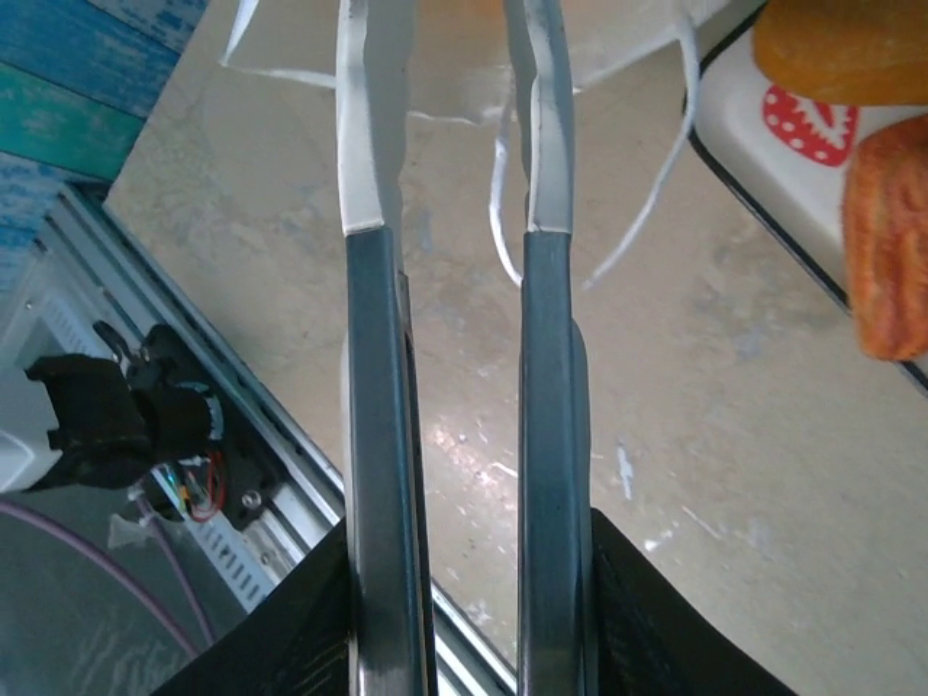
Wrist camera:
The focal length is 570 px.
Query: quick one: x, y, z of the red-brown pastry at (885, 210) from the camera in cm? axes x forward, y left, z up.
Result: (26.1, -19.5, 6.2)
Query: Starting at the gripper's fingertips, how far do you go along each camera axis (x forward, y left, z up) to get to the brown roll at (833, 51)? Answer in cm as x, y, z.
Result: (16.4, -16.9, 16.8)
